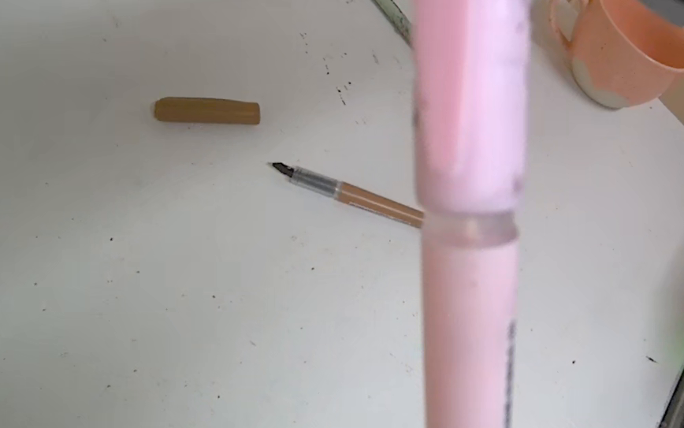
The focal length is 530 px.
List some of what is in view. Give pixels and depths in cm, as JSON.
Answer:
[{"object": "pink pen cap", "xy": [473, 2], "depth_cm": 4.7}, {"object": "brown pen", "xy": [358, 195], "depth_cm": 35.0}, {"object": "brown cap", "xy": [206, 110], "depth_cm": 35.0}]

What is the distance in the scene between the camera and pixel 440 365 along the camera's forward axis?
0.060m

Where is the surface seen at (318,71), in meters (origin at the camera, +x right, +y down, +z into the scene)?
(-0.012, -0.097, 0.403)

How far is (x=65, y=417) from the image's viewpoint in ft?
0.863

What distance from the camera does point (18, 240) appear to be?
0.296 m

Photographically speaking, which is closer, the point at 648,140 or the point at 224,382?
the point at 224,382

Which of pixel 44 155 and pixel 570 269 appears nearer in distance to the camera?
pixel 44 155

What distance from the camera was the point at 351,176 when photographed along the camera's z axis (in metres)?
0.365

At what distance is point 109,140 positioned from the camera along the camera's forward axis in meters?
0.334

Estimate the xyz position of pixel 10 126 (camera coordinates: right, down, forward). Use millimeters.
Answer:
(-164, -42, 324)

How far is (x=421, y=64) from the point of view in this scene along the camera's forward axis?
0.168ft

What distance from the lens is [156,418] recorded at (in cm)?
26.9

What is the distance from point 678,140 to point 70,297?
0.538 meters

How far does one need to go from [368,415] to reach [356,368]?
2.5 cm

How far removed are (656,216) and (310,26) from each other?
0.336m

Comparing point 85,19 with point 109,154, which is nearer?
point 109,154

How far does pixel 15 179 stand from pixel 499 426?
30.8cm

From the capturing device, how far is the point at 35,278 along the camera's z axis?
289mm
